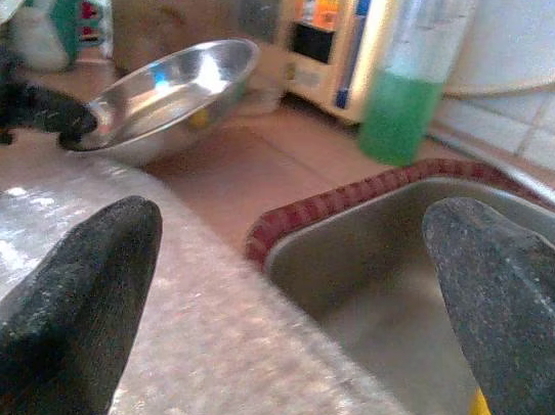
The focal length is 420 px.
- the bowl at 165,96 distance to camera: 35.1 centimetres
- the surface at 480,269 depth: 7.8 centimetres
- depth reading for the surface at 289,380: 15.4 centimetres
